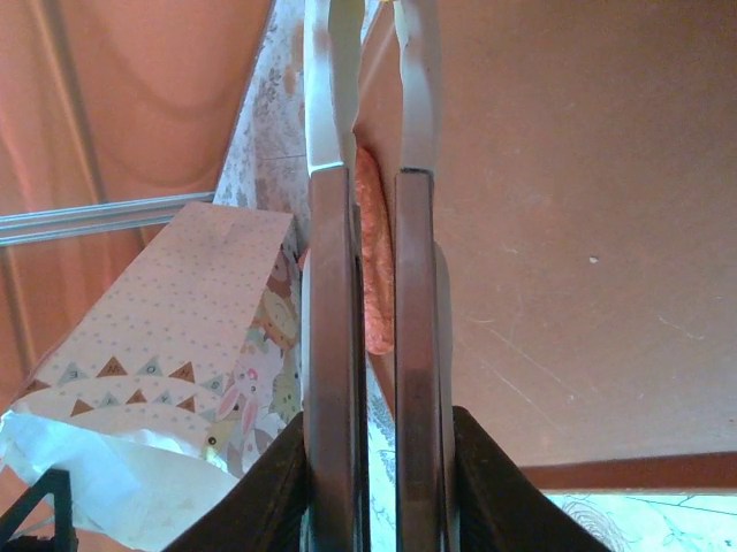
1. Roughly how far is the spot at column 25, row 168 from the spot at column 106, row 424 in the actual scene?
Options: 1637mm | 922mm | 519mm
519mm
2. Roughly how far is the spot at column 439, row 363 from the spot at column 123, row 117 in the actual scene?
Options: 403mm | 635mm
635mm
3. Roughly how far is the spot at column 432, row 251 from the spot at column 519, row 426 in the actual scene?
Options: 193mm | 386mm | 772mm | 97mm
193mm
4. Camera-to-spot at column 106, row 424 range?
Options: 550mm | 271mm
271mm
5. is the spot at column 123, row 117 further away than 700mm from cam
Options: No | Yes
No
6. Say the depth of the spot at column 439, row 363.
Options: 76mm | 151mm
76mm
